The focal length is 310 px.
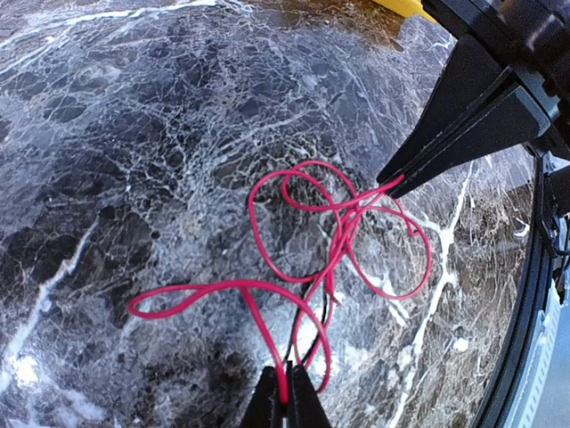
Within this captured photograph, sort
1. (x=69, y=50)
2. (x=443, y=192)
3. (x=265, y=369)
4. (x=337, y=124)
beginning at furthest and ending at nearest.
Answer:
(x=443, y=192) > (x=337, y=124) > (x=69, y=50) > (x=265, y=369)

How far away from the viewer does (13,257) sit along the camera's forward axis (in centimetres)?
8.3

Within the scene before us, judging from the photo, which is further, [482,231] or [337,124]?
[482,231]

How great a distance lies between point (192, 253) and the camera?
4.46 inches

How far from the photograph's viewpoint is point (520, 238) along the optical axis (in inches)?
9.43

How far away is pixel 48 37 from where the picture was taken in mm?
108

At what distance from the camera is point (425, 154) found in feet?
0.386

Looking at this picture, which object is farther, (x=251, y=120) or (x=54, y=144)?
(x=251, y=120)

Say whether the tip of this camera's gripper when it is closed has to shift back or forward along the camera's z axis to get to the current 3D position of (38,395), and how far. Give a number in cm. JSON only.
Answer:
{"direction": "back", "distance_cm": 2.0}

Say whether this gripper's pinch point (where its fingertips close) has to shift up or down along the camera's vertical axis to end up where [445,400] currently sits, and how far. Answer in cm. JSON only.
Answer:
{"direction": "down", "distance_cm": 6.0}

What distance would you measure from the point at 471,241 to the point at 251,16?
218 mm

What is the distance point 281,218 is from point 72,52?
0.133 meters

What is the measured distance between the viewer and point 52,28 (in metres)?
0.110

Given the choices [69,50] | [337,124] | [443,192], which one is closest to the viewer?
[69,50]

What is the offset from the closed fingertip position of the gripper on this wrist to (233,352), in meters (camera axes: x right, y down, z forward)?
(-0.019, -0.002, 0.016)

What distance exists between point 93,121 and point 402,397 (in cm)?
19.9

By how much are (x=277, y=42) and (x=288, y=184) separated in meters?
0.096

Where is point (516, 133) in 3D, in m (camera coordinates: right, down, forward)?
(0.090, -0.031, 0.088)

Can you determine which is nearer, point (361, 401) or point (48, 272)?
point (48, 272)

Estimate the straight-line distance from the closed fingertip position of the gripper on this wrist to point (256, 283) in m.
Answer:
0.038

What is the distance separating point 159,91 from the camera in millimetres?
126

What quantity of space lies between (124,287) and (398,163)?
0.399ft

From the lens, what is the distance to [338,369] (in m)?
0.124

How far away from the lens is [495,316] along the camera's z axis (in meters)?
0.187

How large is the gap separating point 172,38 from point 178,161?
0.247 ft

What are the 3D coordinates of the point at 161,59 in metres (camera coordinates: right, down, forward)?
(-0.058, -0.078, 0.131)

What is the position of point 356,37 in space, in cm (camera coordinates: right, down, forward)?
(6.2, -14.0, 20.8)
